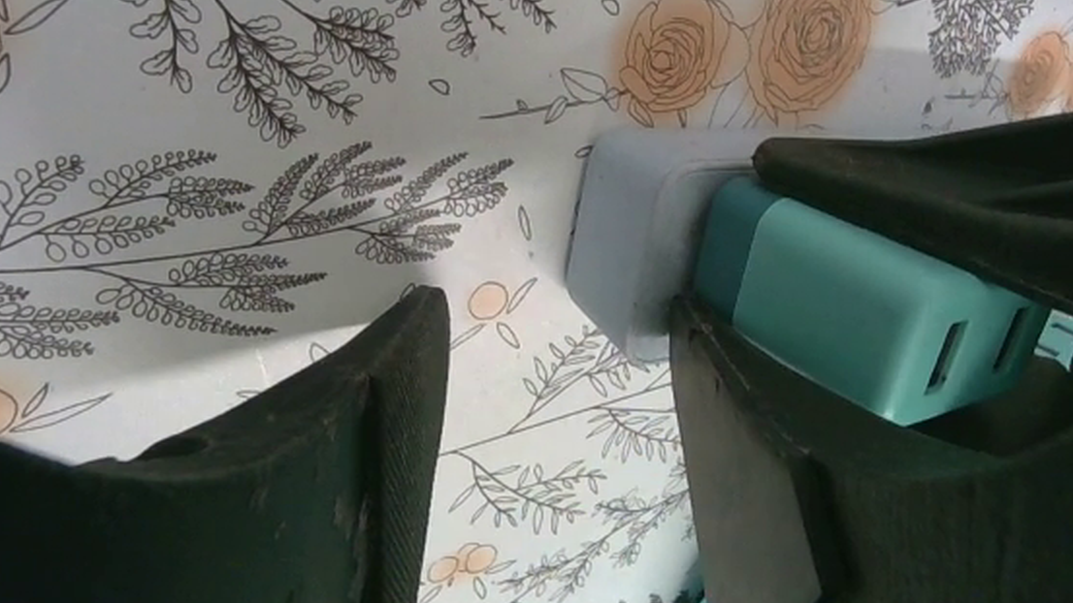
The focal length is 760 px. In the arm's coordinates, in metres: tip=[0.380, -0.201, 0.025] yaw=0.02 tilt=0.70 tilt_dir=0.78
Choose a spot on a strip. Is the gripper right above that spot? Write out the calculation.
Strip: pixel (639, 229)
Where the gripper would land: (515, 272)
Error right in the image ≈ 0.014 m
Error up in the image ≈ 0.016 m
Image right, in the arm's axes = (cos(yaw), sin(yaw)) = (cos(0.02), sin(0.02)) = (1.000, 0.020)
Image up, in the arm's axes = (-sin(yaw), cos(yaw)) = (-0.020, 1.000)
Move = error right × image right + error up × image up = 0.014 × (1.000, 0.020) + 0.016 × (-0.020, 1.000) = (0.014, 0.016) m
Goal = tip + move = (0.380, -0.201) + (0.014, 0.016) = (0.394, -0.185) m
Distance to move = √(0.014² + 0.016²) = 0.021 m
Lined up (within 0.02 m)? 0.021 ≥ 0.02, so no
